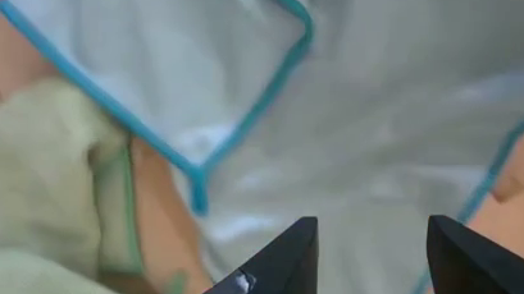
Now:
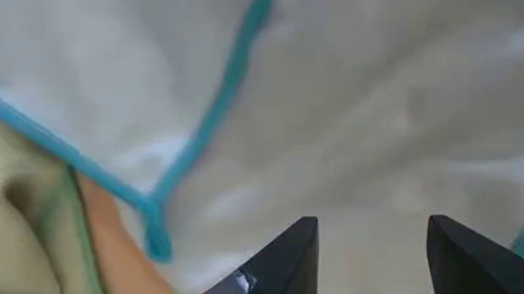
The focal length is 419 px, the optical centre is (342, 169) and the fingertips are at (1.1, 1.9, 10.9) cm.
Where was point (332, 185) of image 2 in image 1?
[330, 175]
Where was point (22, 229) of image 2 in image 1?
[87, 182]
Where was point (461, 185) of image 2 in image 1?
[419, 182]
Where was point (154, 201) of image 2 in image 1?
[202, 171]
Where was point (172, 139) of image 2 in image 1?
[220, 128]
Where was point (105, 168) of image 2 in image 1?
[169, 142]
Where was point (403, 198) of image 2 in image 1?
[379, 188]
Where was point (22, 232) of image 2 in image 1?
[87, 184]
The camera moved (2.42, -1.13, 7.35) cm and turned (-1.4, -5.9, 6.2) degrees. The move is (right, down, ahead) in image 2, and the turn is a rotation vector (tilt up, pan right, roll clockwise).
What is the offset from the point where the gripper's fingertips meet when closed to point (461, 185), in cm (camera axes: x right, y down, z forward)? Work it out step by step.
Same point in image 1: (419, 182)
Lens distortion: small
Corrected for the turn = (419, 182) rotated by (1.4, 5.9, -6.2) degrees = (465, 161)
Shift in y = 161 - 185 = -24 px
Pixels from centre = 161 - 169 = -8 px
Depth = (focal length * move down - pixels from centre * move ahead) / shift = (419 * (-1.13) - (-8) * 7.35) / (-24) = (-473.47 - (-58.8)) / (-24) = -414.67 / (-24) = 17.3 cm
Right of the camera = (x - centre x) * depth / focal length = (461 - 342) * 17.3 / 419 = 4.9 cm
Down from the camera = (y - centre y) * depth / focal length = (185 - 169) * 17.3 / 419 = 0.7 cm
Offset = (right, down, depth) - fingertips = (4.9, 0.7, 17.3) - (1.1, 1.9, 10.9) = (3.8, -1.2, 6.4) cm
Between the fingers? no
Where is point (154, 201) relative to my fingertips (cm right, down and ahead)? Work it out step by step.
Same point in image 1: (202, 171)
Lens distortion: small
Corrected for the turn = (202, 171) rotated by (1.4, 5.9, -6.2) degrees = (249, 173)
Shift in x = 249 - 154 = 95 px
Pixels from centre = 249 - 342 = -93 px
Depth = (focal length * move right - pixels from centre * move ahead) / shift = (419 * 2.42 - (-93) * 7.35) / 95 = (1013.98 - (-683.55)) / 95 = 1697.53 / 95 = 17.9 cm
Right of the camera = (x - centre x) * depth / focal length = (154 - 342) * 17.9 / 419 = -8.0 cm
Down from the camera = (y - centre y) * depth / focal length = (201 - 169) * 17.9 / 419 = 1.4 cm
Offset = (right, down, depth) - fingertips = (-8.0, 1.4, 17.9) - (1.1, 1.9, 10.9) = (-9.1, -0.5, 7.0) cm
Between the fingers? no
